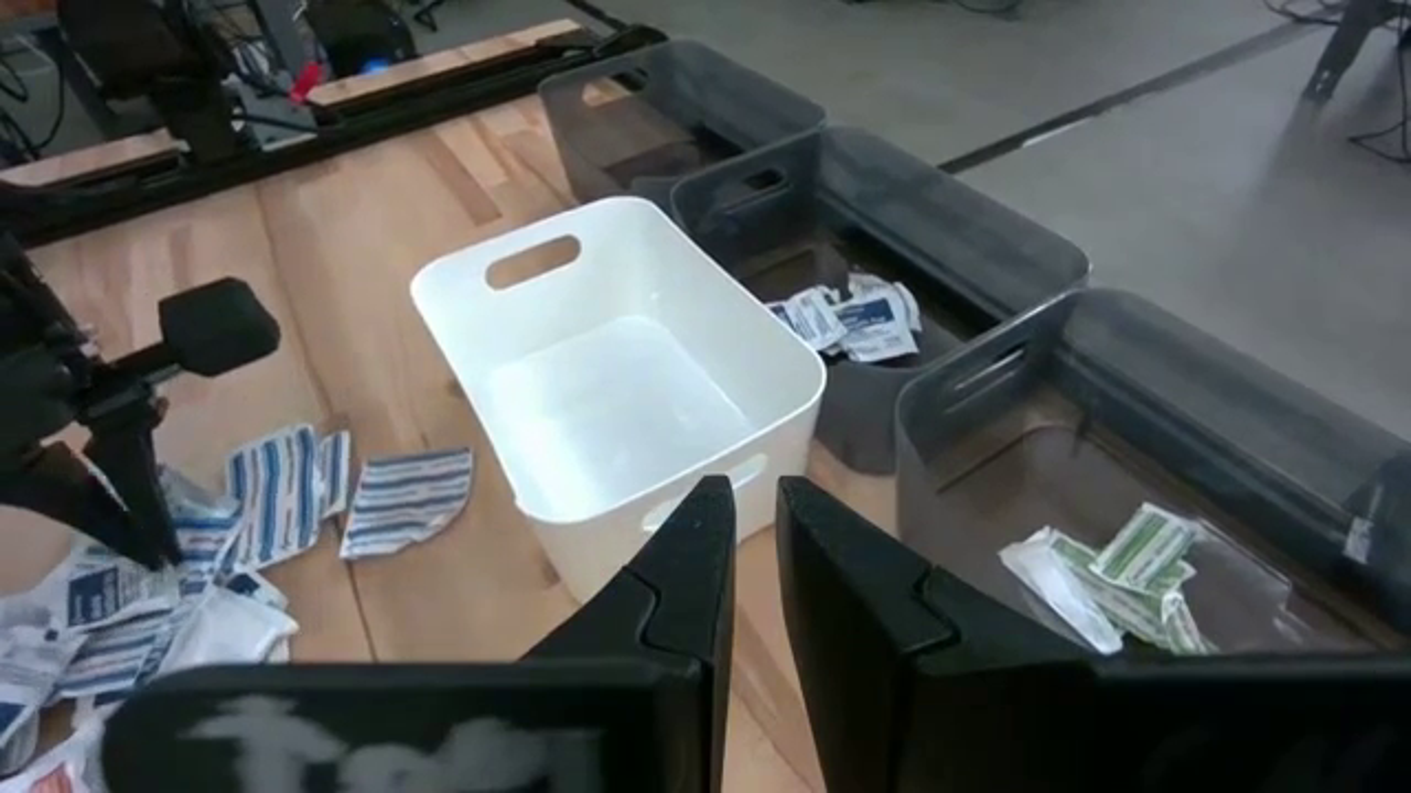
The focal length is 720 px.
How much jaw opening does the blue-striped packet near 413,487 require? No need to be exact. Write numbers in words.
Six centimetres.
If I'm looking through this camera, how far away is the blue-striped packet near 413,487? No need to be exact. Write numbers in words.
Thirty-seven centimetres.
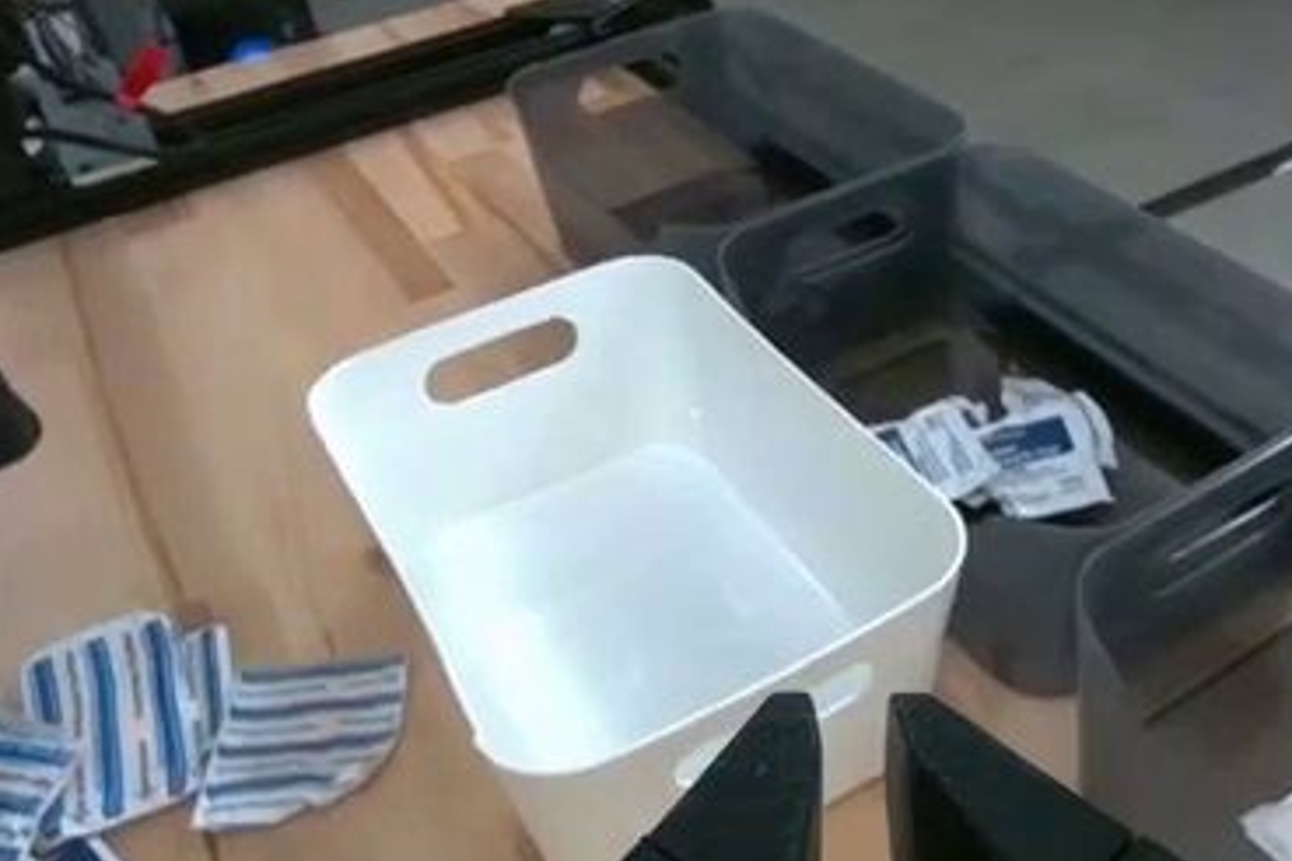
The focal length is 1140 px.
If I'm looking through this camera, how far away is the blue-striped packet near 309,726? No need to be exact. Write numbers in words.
Thirty-seven centimetres.
